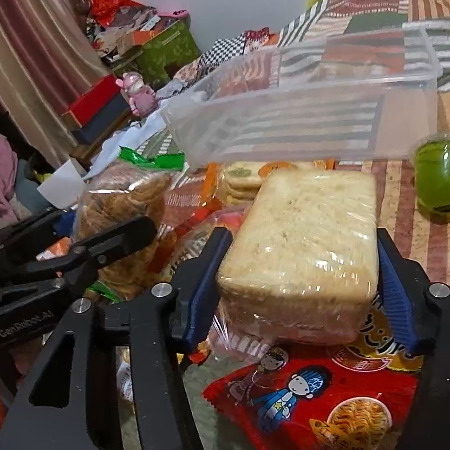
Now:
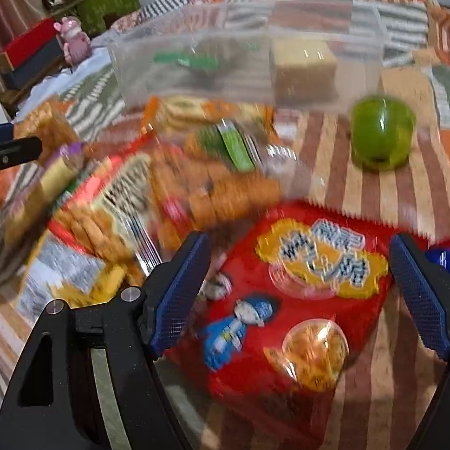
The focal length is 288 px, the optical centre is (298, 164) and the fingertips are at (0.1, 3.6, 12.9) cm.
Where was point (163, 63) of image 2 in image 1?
[221, 124]
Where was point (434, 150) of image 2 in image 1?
out of view
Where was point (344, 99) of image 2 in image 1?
[405, 141]
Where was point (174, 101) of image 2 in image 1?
[231, 169]
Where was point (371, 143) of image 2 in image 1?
[436, 190]
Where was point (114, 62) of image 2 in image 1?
[171, 130]
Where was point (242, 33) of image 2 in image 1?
[295, 87]
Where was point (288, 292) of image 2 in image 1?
[341, 366]
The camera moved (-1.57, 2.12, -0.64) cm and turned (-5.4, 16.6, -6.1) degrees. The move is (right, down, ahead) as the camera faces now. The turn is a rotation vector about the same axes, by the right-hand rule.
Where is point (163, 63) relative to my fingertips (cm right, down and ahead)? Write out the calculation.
Match in image 1: (221, 124)
Lens distortion: too large to triangulate
Depth ≈ 22.8 cm
Right of the camera ≈ -12.1 cm
Down from the camera ≈ -9.1 cm
From the fingertips = (right, down, depth) - fingertips = (-12.1, -9.1, 22.8) - (0.1, 3.6, 12.9) = (-12.2, -12.7, 9.9) cm
Between the fingers? no
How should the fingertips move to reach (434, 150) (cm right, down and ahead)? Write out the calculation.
Match in image 1: out of view, so can't triangulate
Depth ≈ 21.3 cm
Right of the camera ≈ 11.0 cm
Down from the camera ≈ -1.1 cm
From the fingertips = (right, down, depth) - fingertips = (11.0, -1.1, 21.3) - (0.1, 3.6, 12.9) = (10.9, -4.7, 8.4) cm
Between the fingers? no
